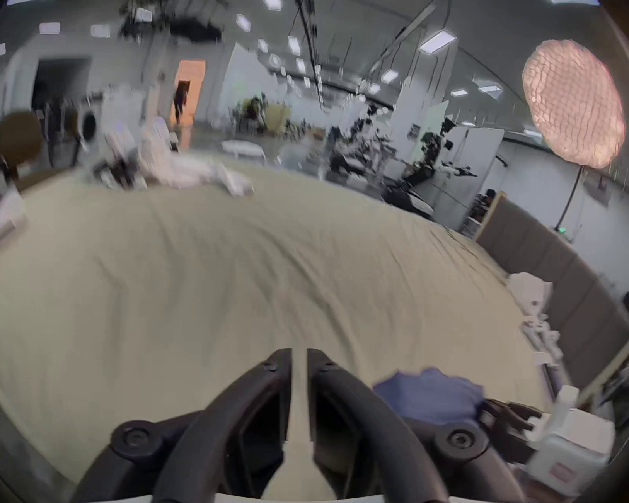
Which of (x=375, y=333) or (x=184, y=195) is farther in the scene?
(x=184, y=195)

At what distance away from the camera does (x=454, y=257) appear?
76.6 cm

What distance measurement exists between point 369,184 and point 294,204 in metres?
3.609

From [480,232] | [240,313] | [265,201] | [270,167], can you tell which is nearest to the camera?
[240,313]

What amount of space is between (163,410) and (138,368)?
5.2 cm

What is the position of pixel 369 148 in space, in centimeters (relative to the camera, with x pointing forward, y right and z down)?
(396.5, 110.4, -202.6)

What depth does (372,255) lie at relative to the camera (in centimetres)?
52.4

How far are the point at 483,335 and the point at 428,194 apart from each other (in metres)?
3.955

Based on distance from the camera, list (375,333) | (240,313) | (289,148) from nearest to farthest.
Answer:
1. (240,313)
2. (375,333)
3. (289,148)

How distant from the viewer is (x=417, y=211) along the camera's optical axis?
2.605 meters

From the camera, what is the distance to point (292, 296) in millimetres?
320

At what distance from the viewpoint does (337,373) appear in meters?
0.081

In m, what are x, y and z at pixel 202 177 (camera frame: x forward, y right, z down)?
(0.593, -0.342, -0.231)

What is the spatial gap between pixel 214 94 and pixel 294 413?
7450 millimetres

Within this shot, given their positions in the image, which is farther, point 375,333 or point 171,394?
point 375,333

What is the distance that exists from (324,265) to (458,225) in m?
3.050

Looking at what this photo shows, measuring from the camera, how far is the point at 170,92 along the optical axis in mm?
4636

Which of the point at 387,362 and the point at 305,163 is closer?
the point at 387,362

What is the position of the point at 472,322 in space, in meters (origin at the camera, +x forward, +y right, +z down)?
(0.428, 0.388, 0.168)

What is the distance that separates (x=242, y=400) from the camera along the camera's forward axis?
0.062 metres

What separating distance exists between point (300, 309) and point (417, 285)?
312mm

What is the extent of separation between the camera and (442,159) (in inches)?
90.06

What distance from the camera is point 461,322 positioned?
0.409m
